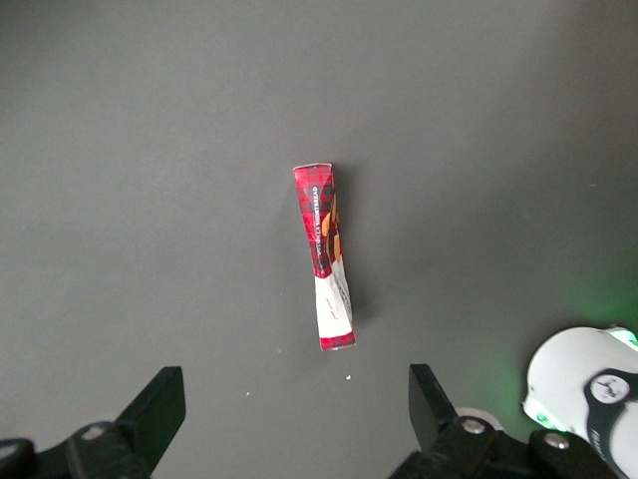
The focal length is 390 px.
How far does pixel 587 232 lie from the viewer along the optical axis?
535 millimetres

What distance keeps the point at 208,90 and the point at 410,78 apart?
0.26 m

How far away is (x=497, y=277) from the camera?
0.55 m

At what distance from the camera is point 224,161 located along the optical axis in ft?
1.65

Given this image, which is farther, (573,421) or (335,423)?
(335,423)

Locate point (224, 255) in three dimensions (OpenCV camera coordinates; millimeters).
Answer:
(-133, 15, 530)

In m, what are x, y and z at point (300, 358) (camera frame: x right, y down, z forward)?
(-0.031, 0.166, 0.564)

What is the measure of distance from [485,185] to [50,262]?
60.2cm

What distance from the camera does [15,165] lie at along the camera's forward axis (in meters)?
0.50

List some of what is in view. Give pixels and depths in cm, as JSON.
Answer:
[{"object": "box", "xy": [326, 254], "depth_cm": 42.4}]

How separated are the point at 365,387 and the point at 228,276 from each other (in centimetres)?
26.0

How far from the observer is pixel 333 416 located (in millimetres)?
585

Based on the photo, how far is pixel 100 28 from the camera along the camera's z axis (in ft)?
1.54

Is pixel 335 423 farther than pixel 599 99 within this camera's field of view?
Yes

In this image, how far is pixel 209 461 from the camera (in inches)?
23.43

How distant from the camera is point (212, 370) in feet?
1.85

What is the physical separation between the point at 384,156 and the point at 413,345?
0.28 metres

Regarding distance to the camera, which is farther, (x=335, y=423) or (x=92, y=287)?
(x=335, y=423)
